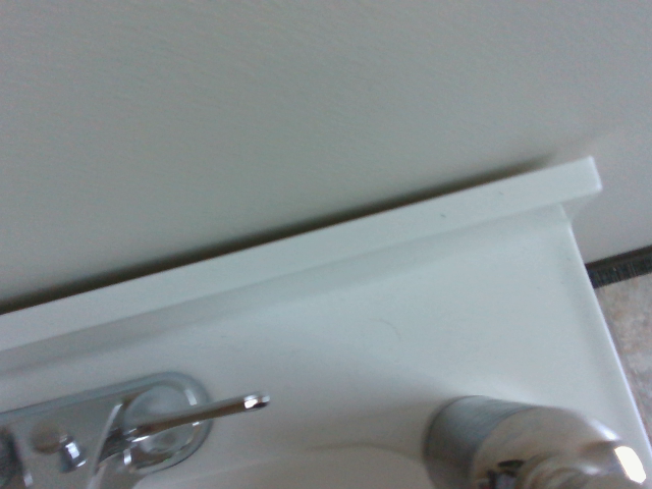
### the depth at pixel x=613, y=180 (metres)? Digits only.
0.429

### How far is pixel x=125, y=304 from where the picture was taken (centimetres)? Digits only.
30.3

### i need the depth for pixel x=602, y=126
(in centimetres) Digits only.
29.8

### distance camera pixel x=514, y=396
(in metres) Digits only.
0.349

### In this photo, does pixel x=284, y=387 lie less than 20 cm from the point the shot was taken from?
No

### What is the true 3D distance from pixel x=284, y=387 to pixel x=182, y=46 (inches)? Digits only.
9.5

